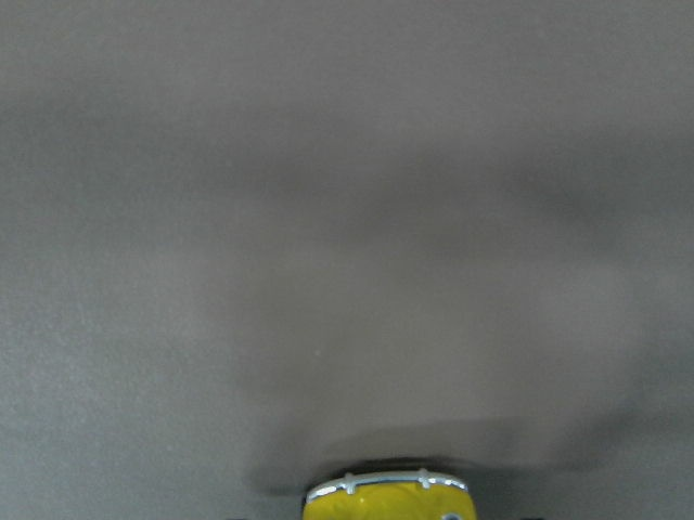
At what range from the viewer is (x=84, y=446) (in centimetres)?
13.2

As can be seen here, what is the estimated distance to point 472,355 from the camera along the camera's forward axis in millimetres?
124

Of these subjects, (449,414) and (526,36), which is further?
(449,414)

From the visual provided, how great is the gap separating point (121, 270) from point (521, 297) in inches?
3.46

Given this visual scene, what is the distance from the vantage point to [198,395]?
12.5cm

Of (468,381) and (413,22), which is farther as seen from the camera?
(468,381)

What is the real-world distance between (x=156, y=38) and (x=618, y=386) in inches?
5.28

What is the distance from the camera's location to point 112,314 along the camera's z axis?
4.36 inches

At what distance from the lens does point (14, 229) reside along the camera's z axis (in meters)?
0.099

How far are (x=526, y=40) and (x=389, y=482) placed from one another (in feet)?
0.365

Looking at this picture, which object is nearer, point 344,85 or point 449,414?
point 344,85

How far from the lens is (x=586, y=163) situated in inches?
3.92

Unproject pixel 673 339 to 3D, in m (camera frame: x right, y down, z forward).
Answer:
(0.082, 0.019, 0.125)

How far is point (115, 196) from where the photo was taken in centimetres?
9.7

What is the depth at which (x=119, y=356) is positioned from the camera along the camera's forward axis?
117 millimetres

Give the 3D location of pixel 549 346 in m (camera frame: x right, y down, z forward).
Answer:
(0.050, 0.021, 0.124)

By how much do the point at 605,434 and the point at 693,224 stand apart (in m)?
0.067

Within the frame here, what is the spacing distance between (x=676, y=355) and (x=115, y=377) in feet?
0.458

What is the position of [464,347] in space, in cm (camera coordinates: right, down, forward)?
(2.9, 2.1, 12.2)

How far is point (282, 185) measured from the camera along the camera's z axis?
0.098m
